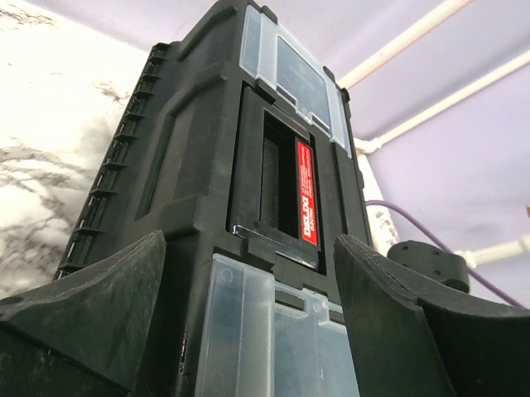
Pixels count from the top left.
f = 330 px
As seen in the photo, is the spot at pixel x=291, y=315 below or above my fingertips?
below
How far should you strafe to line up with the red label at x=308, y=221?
right 3.3 centimeters
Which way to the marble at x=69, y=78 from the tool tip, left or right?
left
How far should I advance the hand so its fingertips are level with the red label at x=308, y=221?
4.5 centimeters
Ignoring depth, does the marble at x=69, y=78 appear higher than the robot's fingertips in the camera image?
yes
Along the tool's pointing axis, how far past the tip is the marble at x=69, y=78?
25.8 centimeters
